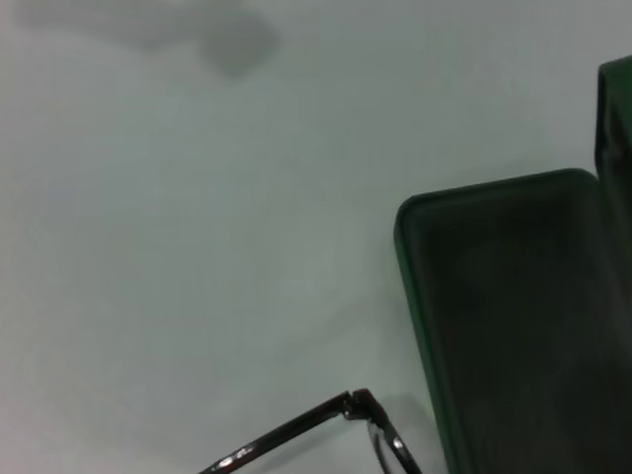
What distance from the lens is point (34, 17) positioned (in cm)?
28.9

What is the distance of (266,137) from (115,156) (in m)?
0.048

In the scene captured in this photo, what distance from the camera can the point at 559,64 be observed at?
0.287m

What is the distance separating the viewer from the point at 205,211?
264 millimetres

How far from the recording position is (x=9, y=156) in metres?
0.270

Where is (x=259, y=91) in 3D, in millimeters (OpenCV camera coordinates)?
(-18, -47, 281)

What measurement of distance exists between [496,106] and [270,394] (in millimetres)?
119

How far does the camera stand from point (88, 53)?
0.284 m

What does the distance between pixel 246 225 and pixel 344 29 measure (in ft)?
0.256

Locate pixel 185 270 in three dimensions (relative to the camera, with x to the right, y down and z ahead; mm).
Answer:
(-39, 10, 257)

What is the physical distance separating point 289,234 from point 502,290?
66 mm

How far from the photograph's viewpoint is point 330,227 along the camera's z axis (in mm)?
264

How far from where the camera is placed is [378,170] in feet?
0.889

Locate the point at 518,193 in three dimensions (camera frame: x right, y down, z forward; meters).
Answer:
(0.062, -0.013, 0.262)

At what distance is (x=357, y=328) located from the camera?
25.2cm

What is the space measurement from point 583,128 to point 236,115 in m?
0.112

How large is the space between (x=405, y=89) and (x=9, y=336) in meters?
0.144

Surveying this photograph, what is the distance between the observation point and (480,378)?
0.787 ft
